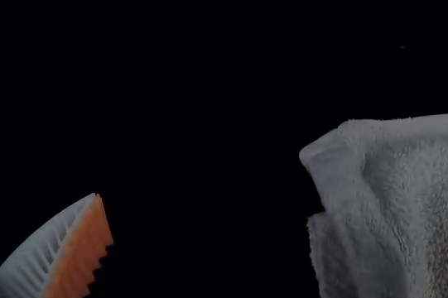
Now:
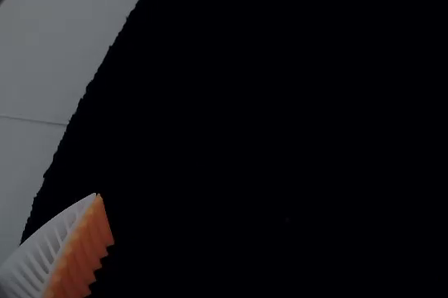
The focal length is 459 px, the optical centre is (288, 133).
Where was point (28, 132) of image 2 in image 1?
out of view
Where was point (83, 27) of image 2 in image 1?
out of view
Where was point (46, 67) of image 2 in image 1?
out of view
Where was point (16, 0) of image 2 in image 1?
out of view
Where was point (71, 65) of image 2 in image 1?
out of view
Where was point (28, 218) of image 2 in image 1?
out of view
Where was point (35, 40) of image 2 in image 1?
out of view
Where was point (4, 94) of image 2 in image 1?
out of view
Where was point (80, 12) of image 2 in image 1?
out of view
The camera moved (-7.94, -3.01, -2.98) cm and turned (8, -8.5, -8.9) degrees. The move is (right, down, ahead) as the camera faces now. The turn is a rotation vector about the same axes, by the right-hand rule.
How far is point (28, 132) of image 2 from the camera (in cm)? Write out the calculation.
In image 1: out of view, so can't triangulate
Estimated depth ≈ 29.1 cm
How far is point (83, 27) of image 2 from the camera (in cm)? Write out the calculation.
In image 1: out of view, so can't triangulate
Estimated depth ≈ 36.3 cm
